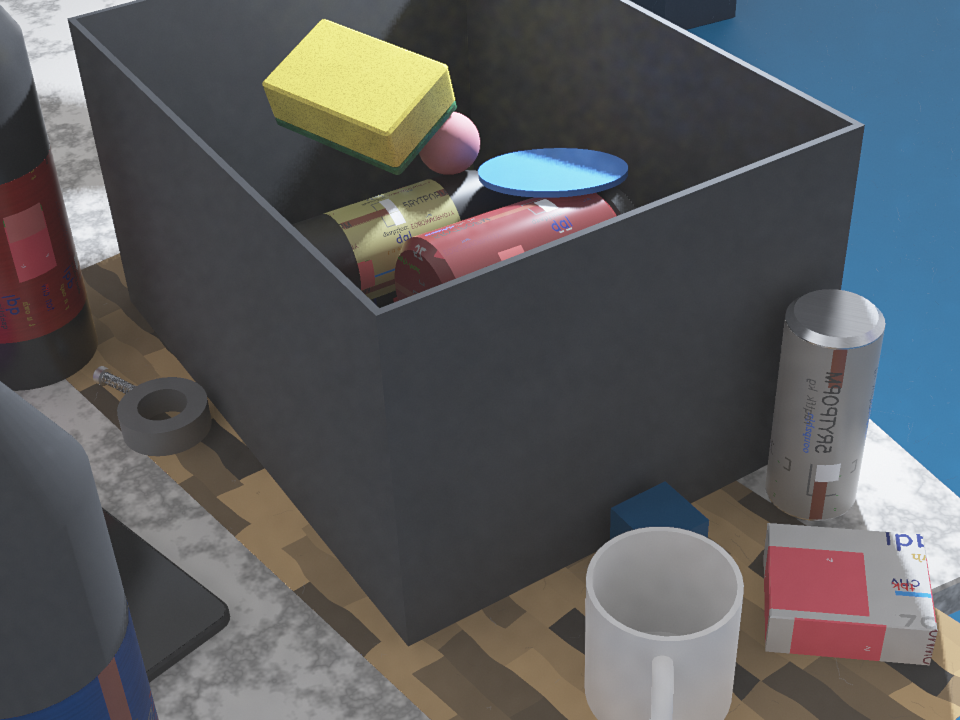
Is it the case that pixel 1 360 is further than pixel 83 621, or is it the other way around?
pixel 1 360

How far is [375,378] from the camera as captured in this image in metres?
0.665

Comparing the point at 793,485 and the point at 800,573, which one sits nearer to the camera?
the point at 800,573

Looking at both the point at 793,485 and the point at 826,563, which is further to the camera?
the point at 793,485

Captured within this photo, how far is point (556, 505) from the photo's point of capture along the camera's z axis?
0.779 meters

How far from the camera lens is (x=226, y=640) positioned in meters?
0.778

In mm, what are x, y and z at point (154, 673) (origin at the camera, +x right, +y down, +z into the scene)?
(-173, 166, 755)

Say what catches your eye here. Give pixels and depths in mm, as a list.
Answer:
- ball [452,146]: 888 mm

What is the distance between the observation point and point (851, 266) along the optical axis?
2450mm

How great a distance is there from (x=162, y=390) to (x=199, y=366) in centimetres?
2.9

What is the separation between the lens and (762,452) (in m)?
0.865

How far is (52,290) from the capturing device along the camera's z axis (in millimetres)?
931

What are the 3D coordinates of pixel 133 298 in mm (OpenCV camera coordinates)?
(-251, -45, 1030)

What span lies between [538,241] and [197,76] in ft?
0.997

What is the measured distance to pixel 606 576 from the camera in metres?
0.724

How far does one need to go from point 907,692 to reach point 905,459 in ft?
0.607

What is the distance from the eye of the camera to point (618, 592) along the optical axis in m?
0.740

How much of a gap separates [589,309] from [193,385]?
326mm
